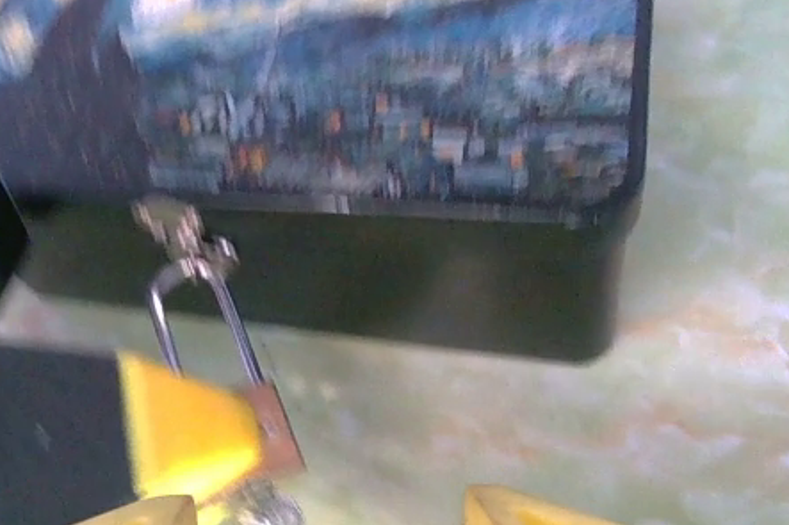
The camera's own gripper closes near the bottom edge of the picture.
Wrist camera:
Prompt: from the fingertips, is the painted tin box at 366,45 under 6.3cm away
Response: No

